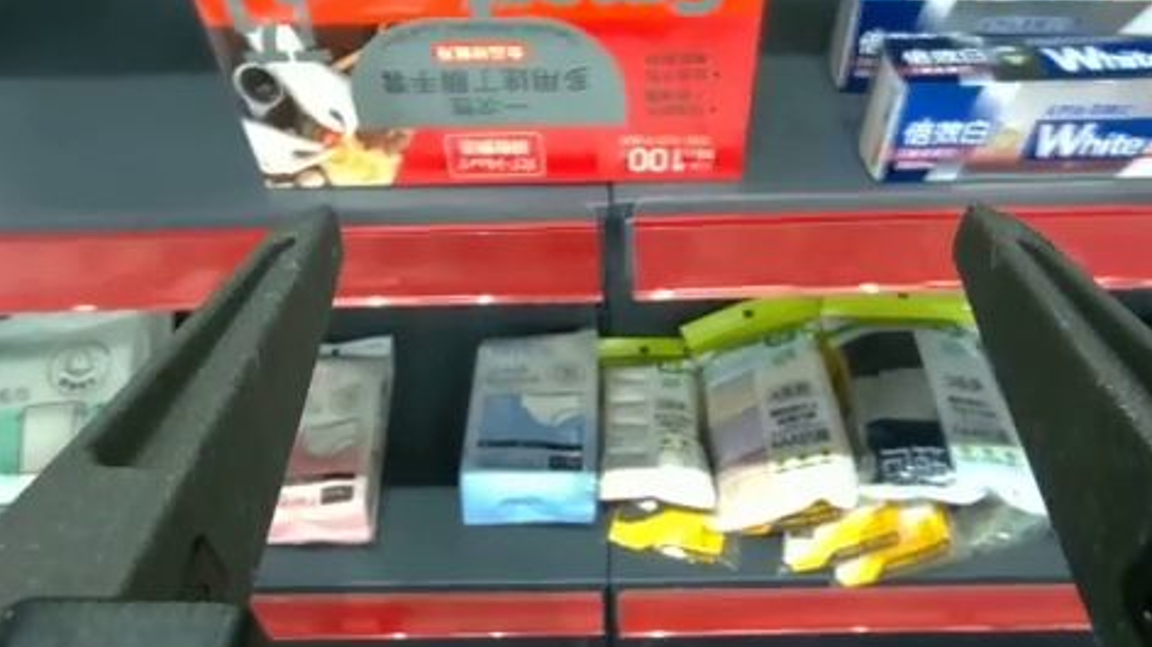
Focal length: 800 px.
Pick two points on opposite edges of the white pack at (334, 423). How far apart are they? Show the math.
Real size: about 19.0 cm
Endpoints: (321, 541), (344, 345)
Apparent size = sqrt((344 - 321)^2 + (541 - 345)^2) = 197 px
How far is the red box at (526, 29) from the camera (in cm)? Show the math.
Real size: about 23.4 cm
Endpoints: (209, 34), (761, 26)
Apparent size = sqrt((761 - 209)^2 + (34 - 26)^2) = 552 px
Distance = focal length * real size / apparent size = 800 * 23.4 / 552 = 33.9 cm
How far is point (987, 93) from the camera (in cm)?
35.9
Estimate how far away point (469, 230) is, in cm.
37.5
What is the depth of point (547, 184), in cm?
39.5
